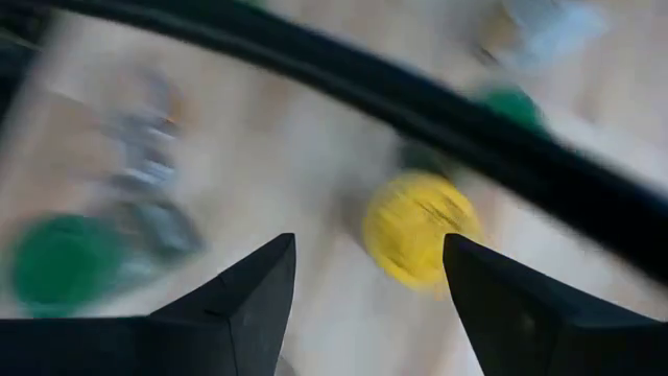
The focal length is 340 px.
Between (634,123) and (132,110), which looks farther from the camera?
(634,123)

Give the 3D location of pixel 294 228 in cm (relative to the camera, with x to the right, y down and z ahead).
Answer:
(-3.3, 2.8, 24.9)

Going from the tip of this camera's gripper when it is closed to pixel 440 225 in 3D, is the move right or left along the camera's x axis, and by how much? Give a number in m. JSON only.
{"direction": "right", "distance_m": 0.034}

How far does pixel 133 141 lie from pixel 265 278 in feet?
0.724

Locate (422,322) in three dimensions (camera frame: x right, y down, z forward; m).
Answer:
(0.062, 0.098, 0.252)

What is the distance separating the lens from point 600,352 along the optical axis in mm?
49

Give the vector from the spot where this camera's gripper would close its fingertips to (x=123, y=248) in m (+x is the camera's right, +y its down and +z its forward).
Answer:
(-0.106, 0.007, 0.038)

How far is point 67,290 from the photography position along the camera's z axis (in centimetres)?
13.3

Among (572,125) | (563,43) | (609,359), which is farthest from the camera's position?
(572,125)

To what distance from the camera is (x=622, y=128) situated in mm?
269

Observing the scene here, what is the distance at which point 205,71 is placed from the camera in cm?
24.9

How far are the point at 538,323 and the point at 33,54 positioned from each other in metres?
0.328

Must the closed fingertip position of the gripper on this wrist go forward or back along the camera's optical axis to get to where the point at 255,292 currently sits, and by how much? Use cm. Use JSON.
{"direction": "back", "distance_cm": 4.1}

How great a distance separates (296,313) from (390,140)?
0.146 metres

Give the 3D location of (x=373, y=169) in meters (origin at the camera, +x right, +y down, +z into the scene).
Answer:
(0.025, -0.016, 0.254)

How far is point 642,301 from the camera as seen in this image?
0.263 metres

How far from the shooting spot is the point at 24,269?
0.133 meters

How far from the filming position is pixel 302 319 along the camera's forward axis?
0.807 feet

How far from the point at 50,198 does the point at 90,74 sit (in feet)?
0.307

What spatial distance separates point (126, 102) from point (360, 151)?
175mm

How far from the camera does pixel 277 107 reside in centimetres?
25.1

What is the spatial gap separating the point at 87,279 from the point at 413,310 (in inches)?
8.00

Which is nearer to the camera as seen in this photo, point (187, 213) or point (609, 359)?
point (609, 359)

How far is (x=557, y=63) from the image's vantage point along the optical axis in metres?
0.268

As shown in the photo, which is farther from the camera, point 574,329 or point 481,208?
point 481,208

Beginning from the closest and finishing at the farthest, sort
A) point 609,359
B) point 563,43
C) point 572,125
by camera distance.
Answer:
1. point 609,359
2. point 563,43
3. point 572,125

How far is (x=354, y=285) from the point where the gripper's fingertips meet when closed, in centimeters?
15.0
